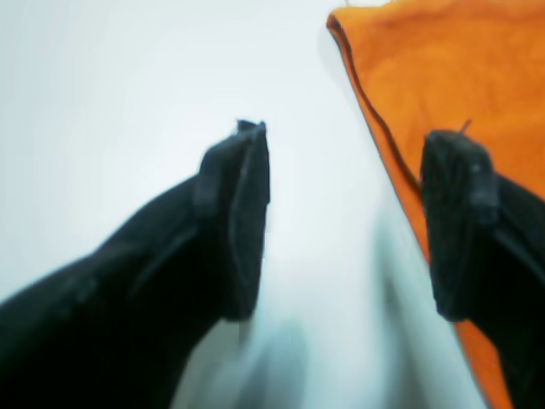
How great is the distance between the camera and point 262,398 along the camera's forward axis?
159mm

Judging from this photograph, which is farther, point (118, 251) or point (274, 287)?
point (274, 287)

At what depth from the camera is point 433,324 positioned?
6.56 inches

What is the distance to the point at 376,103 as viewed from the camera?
7.11 inches

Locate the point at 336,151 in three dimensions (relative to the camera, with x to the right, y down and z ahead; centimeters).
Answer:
(2.7, -2.2, 17.8)

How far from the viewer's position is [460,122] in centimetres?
18.6

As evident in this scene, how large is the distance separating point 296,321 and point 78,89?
4.67 inches

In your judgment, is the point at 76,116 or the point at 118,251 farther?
the point at 76,116

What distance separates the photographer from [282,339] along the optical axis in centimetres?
16.3

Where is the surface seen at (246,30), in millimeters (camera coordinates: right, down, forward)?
(-10, -73, 186)

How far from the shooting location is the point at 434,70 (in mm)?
189

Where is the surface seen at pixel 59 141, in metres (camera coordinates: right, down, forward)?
(-0.075, -0.023, 0.173)

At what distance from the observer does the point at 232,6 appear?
187mm

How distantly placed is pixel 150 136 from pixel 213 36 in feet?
0.160

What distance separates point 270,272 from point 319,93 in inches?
2.99

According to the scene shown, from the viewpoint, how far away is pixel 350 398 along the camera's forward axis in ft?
0.523

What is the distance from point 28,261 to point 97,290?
0.113m

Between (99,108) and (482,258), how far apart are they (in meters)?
0.152

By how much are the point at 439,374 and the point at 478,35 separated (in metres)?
0.155

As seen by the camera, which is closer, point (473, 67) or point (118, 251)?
point (118, 251)

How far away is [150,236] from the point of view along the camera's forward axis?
3.02 inches
